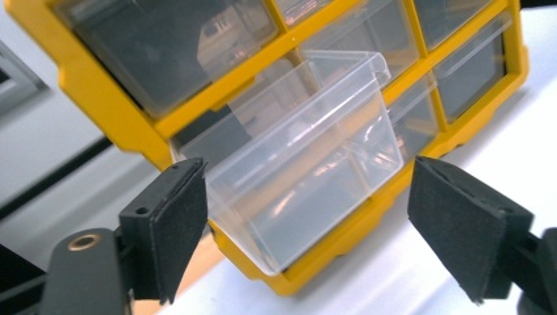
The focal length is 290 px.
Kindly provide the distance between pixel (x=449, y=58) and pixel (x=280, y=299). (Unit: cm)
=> 30.5 centimeters
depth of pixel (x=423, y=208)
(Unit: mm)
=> Looks like 90 millimeters.
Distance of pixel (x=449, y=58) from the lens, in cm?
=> About 29.0 centimeters from the camera.
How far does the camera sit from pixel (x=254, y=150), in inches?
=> 5.1 inches or so.
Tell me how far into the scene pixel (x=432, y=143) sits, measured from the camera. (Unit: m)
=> Depth: 0.322 meters.
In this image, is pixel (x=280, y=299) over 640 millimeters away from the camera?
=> No.
